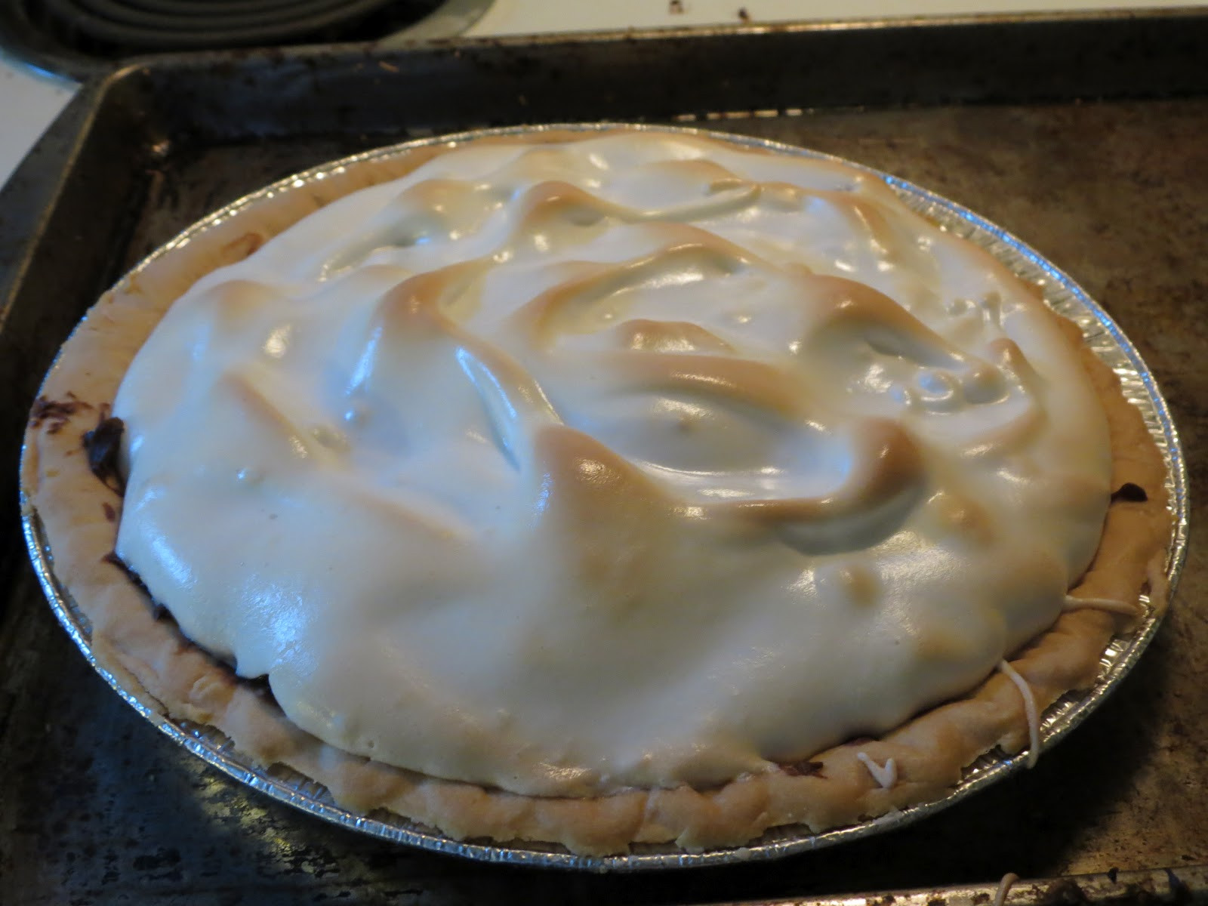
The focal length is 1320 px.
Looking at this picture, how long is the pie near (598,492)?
Maybe 23cm.
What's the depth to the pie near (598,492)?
Roughly 25cm from the viewpoint.
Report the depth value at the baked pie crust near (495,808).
24cm, roughly.
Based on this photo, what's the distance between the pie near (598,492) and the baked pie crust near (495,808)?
Roughly 6cm.
